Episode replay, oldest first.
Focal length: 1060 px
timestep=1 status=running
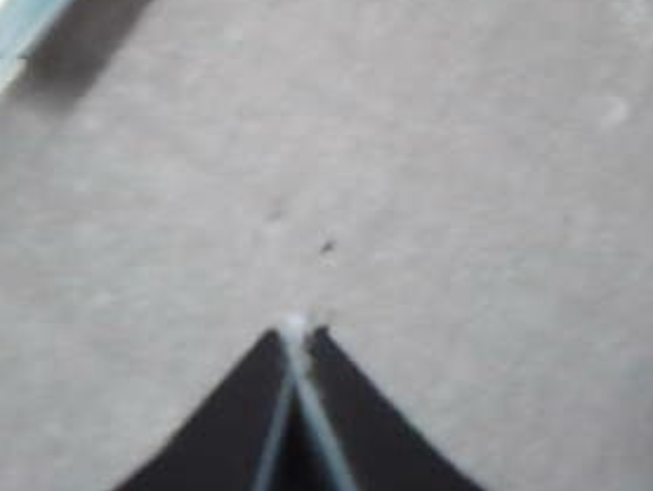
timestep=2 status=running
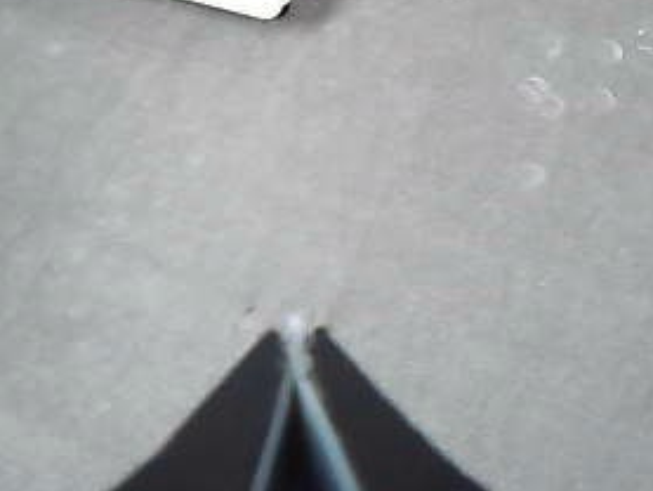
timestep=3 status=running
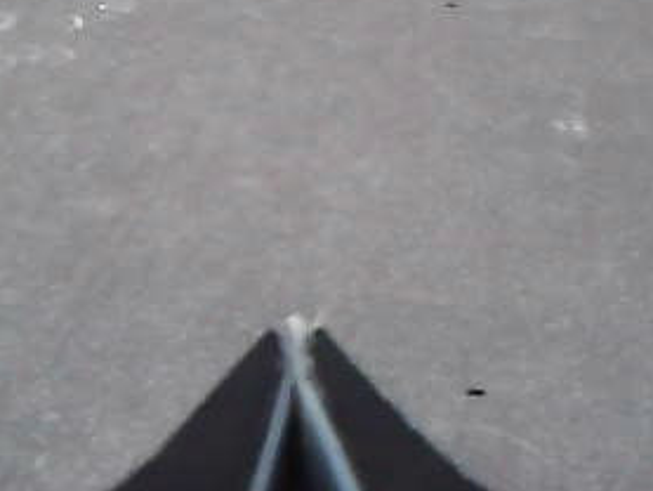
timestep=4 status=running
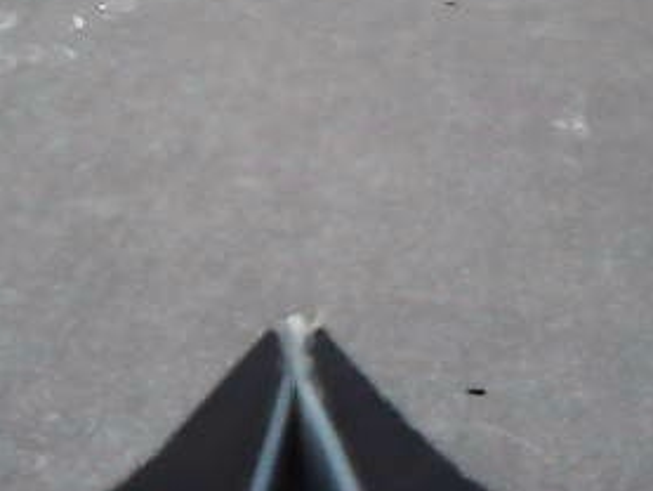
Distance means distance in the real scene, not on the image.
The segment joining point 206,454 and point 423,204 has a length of 27 cm.
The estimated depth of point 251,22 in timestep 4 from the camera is 46 cm.
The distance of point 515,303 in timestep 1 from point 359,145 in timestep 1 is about 9 cm.
